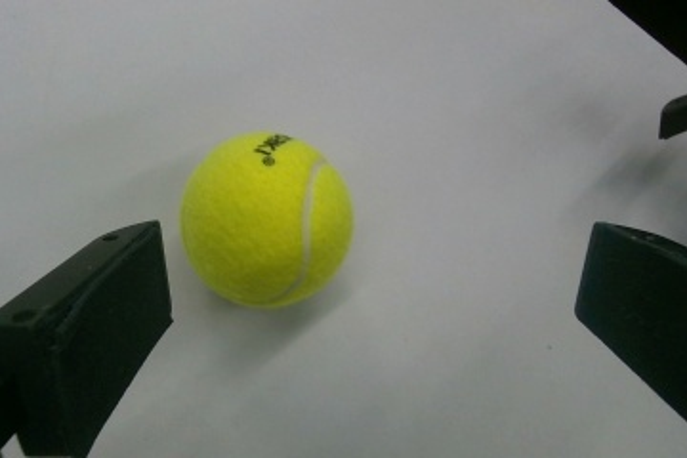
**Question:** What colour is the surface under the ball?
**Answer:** The surface is a pale greyish white.

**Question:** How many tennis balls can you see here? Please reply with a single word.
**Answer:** One

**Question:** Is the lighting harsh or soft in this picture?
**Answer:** The lighting is soft and rather dim, with only faint, blurry shadows on the surface.

**Question:** open gripper how much for the yellow tennis ball at (x=268, y=220)? Round it. Answer in a sentence.
**Answer:** The yellow tennis ball at (x=268, y=220) is roughly 6 cm across.

